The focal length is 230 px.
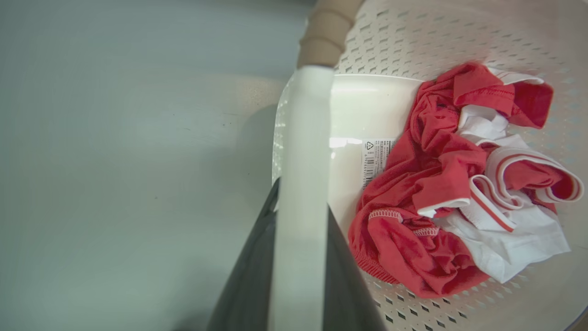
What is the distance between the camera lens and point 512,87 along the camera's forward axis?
0.625 feet

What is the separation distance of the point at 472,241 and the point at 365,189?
0.099m

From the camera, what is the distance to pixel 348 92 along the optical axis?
0.217m

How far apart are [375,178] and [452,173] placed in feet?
0.219

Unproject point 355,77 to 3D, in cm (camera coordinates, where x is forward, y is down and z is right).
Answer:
(21.1, -9.3, 5.8)

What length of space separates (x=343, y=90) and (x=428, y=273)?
0.601 ft

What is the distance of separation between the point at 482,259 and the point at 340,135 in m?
0.161

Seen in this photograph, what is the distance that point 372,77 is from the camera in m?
0.213

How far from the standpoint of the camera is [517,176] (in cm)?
17.7

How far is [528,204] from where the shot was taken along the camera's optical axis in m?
0.184

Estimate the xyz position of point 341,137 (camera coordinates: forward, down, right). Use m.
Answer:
(0.224, -0.038, 0.047)

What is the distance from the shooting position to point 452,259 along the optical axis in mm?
189

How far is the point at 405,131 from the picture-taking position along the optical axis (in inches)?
8.95

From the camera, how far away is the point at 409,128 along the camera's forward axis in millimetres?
227

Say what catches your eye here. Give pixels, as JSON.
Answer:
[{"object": "basket", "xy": [413, 37]}]
